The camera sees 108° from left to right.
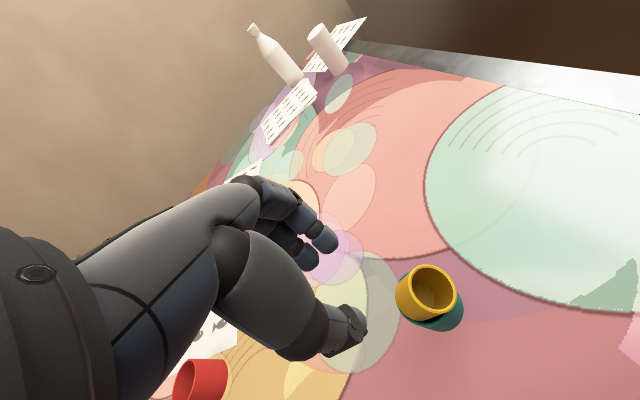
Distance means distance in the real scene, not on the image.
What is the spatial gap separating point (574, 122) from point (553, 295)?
19.6cm

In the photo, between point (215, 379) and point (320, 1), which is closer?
point (215, 379)

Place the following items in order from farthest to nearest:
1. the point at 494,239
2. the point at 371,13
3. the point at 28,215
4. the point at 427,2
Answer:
the point at 28,215, the point at 371,13, the point at 427,2, the point at 494,239

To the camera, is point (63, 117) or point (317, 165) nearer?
point (317, 165)

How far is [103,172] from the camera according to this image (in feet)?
4.26

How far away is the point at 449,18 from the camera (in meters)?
0.71

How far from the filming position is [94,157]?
124.5 cm

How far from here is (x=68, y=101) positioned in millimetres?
1085

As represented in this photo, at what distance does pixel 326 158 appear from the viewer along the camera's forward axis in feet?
1.75

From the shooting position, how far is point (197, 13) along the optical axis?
3.507 ft

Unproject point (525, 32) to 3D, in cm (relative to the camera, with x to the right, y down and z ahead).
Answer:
(49.7, -40.5, 56.6)

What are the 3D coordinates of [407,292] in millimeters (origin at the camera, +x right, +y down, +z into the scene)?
(78, 83, 210)

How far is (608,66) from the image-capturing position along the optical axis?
487 millimetres

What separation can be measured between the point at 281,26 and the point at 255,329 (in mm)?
1481

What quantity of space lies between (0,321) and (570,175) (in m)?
0.37

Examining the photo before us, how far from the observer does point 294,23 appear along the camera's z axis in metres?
1.22

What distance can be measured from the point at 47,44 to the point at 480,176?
1607mm

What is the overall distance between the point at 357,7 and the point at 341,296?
126.1cm

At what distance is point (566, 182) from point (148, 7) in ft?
4.89

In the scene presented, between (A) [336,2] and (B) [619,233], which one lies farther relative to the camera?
(A) [336,2]

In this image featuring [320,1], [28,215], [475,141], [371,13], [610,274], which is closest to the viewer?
[610,274]

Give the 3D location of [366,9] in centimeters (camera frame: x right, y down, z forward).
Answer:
(20.4, -83.5, 102.5)

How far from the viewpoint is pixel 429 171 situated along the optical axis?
35.0 cm
